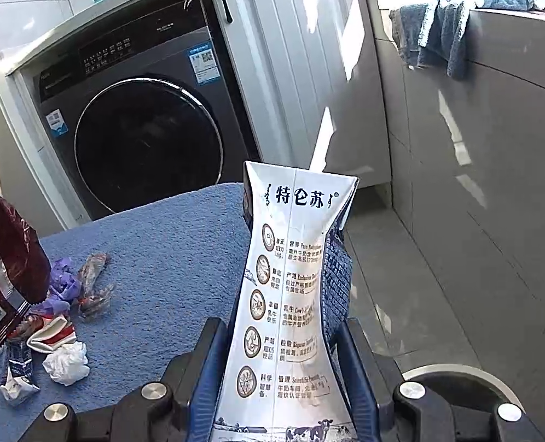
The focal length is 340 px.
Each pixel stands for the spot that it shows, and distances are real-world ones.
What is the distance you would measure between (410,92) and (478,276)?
0.454m

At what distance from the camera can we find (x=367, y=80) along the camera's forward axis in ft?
2.964

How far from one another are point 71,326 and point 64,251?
23.0cm

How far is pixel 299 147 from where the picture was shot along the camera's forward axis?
3.349 ft

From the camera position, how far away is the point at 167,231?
0.470 m

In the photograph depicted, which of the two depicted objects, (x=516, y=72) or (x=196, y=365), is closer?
(x=196, y=365)

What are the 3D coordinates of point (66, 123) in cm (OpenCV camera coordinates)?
(-64.1, -31.3, 87.9)

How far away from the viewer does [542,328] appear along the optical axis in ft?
1.225

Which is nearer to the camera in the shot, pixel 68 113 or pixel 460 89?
pixel 460 89

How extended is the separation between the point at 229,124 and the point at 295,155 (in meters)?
0.232

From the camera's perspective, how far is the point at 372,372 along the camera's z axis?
0.085 meters

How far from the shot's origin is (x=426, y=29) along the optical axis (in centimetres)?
47.2

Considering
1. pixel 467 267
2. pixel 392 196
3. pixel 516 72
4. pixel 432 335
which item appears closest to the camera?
pixel 516 72

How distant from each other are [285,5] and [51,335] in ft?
2.958

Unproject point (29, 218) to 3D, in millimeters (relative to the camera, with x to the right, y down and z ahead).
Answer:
(-870, -23, 978)

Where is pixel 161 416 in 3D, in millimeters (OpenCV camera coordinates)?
(-28, 47, 69)

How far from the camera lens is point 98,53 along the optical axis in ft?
2.557

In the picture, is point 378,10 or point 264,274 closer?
point 264,274

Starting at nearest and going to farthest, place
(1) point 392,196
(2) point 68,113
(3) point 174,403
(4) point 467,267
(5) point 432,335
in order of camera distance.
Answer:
(3) point 174,403
(4) point 467,267
(5) point 432,335
(2) point 68,113
(1) point 392,196

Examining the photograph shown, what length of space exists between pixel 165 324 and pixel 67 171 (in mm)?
922

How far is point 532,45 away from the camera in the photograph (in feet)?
0.890

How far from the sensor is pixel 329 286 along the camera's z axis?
0.389 feet

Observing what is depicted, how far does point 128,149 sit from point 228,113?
0.317m
